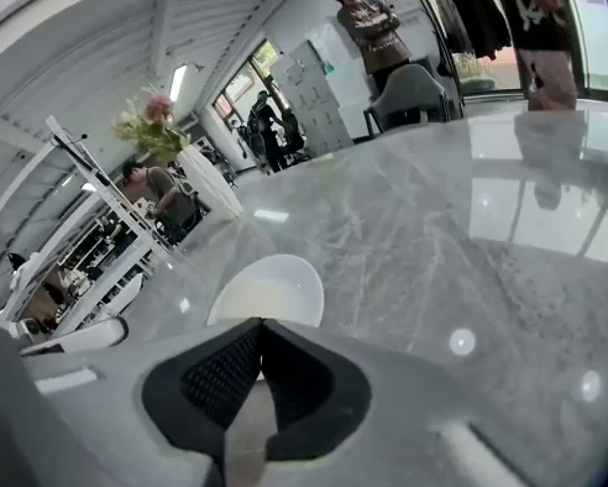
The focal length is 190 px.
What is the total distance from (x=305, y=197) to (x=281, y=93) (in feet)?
14.162

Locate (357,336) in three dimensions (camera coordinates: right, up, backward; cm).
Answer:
(4.7, -7.8, -15.2)

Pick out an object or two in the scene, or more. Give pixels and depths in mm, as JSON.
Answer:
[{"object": "plate", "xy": [271, 289], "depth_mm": 224}]

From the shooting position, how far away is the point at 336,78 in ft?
6.465

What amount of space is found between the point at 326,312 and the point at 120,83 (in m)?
3.506

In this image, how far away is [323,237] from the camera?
259 millimetres

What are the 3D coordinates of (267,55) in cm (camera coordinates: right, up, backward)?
(-53.2, 372.8, -264.2)

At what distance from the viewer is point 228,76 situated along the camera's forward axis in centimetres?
328.2

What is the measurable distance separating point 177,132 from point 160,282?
391mm

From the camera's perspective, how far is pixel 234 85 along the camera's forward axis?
140.67 inches

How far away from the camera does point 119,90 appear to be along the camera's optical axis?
4.421 feet

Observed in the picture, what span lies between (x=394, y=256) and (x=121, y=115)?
0.521 meters

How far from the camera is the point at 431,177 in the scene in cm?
23.4

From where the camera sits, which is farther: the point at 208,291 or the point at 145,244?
the point at 145,244

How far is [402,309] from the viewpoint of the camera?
0.151m

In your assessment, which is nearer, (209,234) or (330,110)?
(209,234)

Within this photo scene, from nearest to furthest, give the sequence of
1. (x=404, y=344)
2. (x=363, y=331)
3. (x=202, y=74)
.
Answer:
(x=404, y=344) < (x=363, y=331) < (x=202, y=74)

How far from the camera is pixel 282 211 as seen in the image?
0.365 meters
